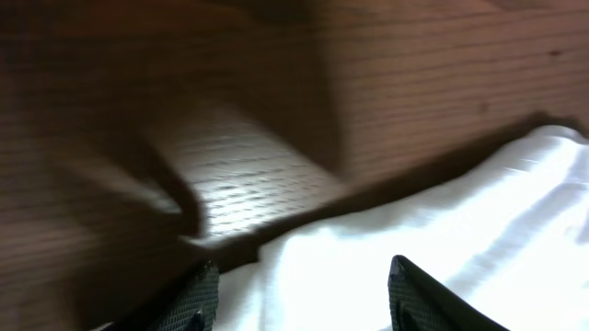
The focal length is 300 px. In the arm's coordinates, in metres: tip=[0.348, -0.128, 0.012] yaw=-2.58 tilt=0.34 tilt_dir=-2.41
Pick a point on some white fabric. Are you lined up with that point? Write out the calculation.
White fabric: at (490, 230)
Where the gripper would land: (275, 231)
Offset right in the picture ≈ 0.099 m
Offset up in the picture ≈ -0.013 m
Picture right, in the arm's axes = (cos(yaw), sin(yaw)) = (cos(-2.58), sin(-2.58)) = (-0.846, -0.533)
Picture up, in the arm's axes = (-sin(yaw), cos(yaw)) = (0.533, -0.846)
Move = offset right × picture right + offset up × picture up = 0.099 × (-0.846, -0.533) + (-0.013) × (0.533, -0.846) = (-0.091, -0.042) m
Goal = tip + move = (0.348, -0.128) + (-0.091, -0.042) = (0.257, -0.170) m
Length of the move = √((-0.091)² + (-0.042)²) = 0.100 m
Lined up (within 0.02 m)? 0.100 ≥ 0.02, so no
